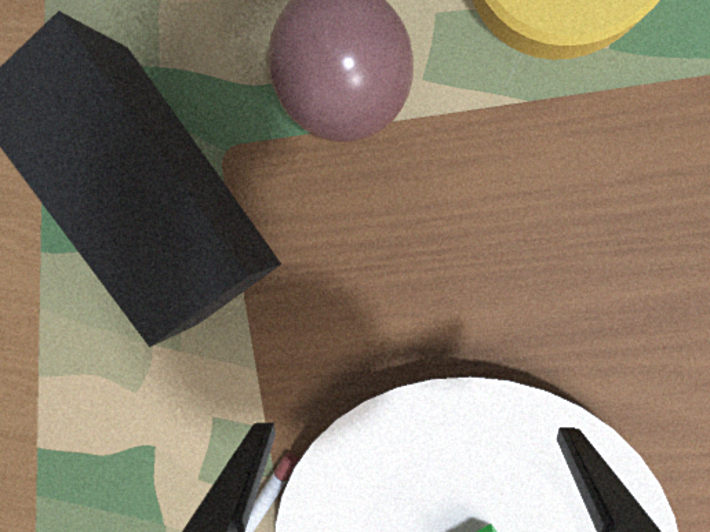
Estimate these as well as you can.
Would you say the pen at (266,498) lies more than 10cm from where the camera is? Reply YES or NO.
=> YES
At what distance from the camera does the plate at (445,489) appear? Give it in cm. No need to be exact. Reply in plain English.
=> 23cm.
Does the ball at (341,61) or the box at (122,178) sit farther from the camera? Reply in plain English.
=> The box sits farther back.
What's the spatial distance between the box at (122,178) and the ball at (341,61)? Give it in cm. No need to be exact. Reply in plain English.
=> My estimate is 11cm.
